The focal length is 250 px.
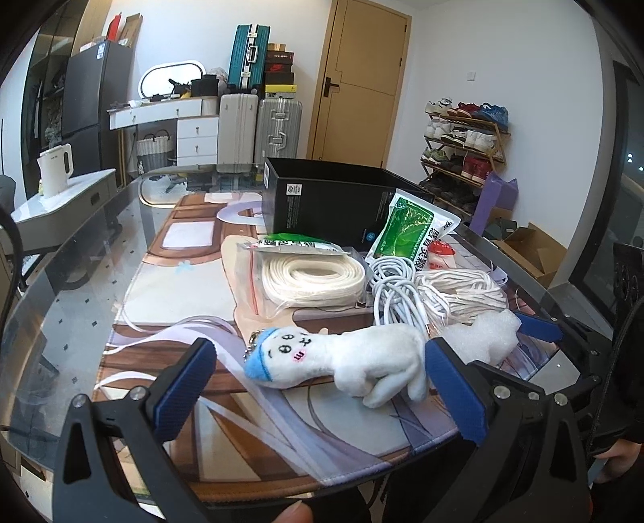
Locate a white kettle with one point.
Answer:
(56, 169)

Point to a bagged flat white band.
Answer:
[314, 278]

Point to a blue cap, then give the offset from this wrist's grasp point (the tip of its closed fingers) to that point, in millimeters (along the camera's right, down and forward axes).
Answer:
(256,367), offset (-30, 12, -23)

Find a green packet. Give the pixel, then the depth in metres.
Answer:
[411,233], 0.221 metres

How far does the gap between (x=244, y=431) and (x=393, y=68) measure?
9.835 ft

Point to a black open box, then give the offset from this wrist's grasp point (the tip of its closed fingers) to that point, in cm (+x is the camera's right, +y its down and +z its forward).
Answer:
[334,201], offset (1.2, -9.5, 8.9)

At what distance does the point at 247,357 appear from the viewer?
11.3cm

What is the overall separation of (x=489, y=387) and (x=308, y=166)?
305 millimetres

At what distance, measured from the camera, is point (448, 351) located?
91 mm

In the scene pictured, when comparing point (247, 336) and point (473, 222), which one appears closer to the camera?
point (247, 336)

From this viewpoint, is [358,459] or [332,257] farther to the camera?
[332,257]

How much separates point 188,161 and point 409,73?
2369mm

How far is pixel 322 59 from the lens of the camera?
5.793 feet

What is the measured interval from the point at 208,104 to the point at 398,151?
195.2cm

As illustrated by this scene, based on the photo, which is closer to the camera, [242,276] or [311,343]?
[311,343]

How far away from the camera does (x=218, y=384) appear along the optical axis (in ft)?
0.374

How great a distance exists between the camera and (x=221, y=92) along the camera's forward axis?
1477 mm

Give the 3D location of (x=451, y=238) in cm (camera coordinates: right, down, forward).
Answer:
(20.4, -4.6, 35.0)

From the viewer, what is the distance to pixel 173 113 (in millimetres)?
1367

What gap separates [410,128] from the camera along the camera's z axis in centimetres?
214.7

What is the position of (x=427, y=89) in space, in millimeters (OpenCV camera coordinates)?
(1026, -1722, 1776)

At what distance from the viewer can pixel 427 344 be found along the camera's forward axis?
106mm
